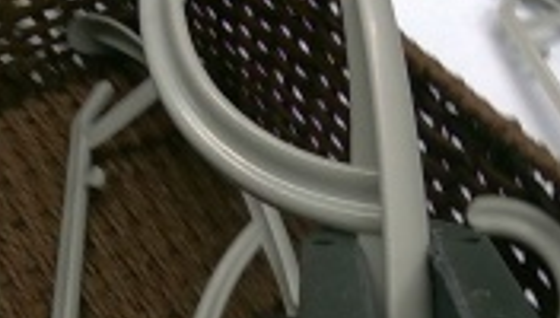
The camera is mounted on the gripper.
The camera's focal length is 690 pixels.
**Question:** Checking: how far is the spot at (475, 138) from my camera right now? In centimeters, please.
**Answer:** approx. 21.6 centimeters

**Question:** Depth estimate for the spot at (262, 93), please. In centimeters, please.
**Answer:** approx. 31.8 centimeters

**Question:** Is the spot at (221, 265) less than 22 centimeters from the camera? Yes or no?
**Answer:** no

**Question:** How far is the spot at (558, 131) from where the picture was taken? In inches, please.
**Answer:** approx. 16.0 inches

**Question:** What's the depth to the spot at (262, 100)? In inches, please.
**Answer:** approx. 12.6 inches

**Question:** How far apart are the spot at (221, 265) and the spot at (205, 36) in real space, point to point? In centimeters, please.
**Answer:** approx. 11.5 centimeters

